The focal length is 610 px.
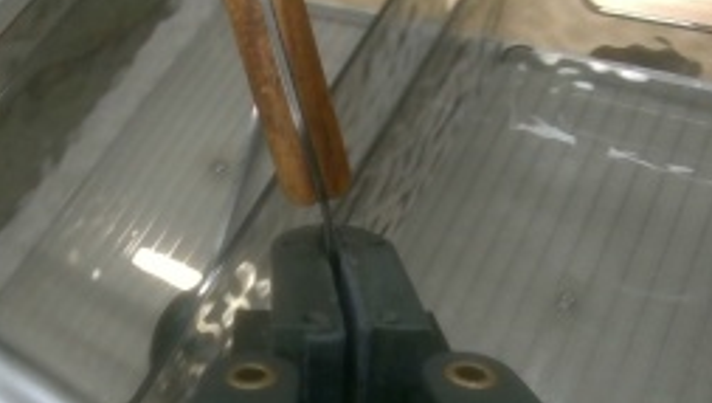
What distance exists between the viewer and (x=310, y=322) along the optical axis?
0.252 ft

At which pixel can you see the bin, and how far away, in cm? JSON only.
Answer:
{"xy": [662, 243], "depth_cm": 26.7}

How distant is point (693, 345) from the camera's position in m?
0.24

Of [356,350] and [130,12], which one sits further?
[130,12]

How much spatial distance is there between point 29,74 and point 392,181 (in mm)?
185

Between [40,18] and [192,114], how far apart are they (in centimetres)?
9.3

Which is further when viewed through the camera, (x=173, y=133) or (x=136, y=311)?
(x=173, y=133)

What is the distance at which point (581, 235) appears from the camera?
274 millimetres

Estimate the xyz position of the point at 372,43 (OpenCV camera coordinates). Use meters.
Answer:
(0.006, -0.064, 0.257)

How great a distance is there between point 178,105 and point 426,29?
0.475ft

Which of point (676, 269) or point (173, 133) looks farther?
point (173, 133)

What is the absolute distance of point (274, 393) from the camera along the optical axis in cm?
6.4

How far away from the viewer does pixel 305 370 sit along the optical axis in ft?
0.24

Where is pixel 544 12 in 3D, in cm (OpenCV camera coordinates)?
(8.9, -9.0, 31.3)

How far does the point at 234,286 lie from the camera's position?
20.7 cm

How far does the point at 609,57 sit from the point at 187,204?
0.22m

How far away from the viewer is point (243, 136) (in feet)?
1.08

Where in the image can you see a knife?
(268, 49)

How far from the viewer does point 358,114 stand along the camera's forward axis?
0.871 ft
